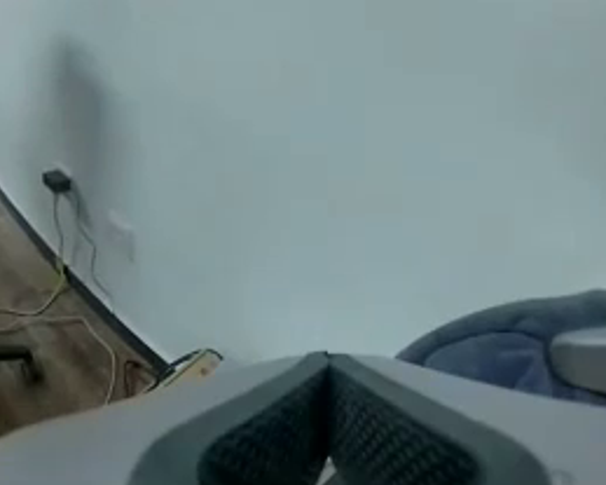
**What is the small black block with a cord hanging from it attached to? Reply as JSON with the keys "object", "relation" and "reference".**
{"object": "small black block with a cord", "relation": "on", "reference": "wall"}

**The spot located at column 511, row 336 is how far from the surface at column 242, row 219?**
Just about 48.6 centimeters.

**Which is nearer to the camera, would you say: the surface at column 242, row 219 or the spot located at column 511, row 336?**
Pretty sure it's the spot located at column 511, row 336.

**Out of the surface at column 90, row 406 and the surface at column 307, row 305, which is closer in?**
The surface at column 307, row 305 is nearer the lens.

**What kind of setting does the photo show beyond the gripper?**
It shows an indoor room with a plain, pale wall and a brown wood-look floor.

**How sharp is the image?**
The image is soft and somewhat blurry, with little fine detail.

